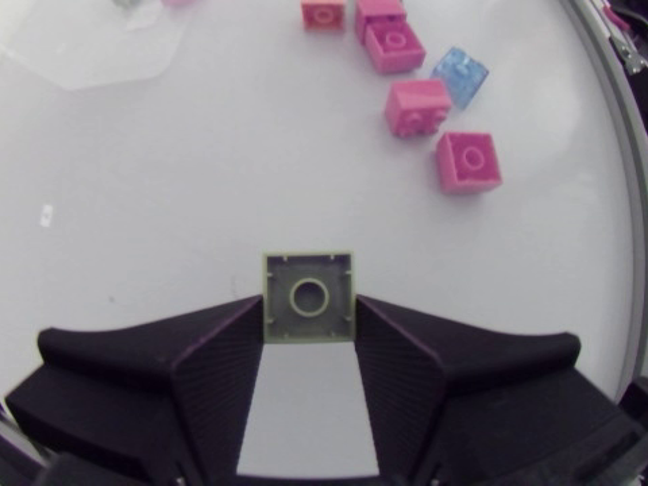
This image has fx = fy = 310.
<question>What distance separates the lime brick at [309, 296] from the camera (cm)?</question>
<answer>~9.9 centimeters</answer>
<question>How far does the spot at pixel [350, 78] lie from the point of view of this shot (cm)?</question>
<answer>~18.3 centimeters</answer>
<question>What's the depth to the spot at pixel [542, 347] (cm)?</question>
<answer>~4.1 centimeters</answer>
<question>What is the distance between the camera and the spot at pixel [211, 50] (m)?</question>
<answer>~0.191 meters</answer>
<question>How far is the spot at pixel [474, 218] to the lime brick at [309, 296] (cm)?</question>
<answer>~12.2 centimeters</answer>
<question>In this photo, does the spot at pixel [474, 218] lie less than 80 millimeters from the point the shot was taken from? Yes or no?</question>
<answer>no</answer>
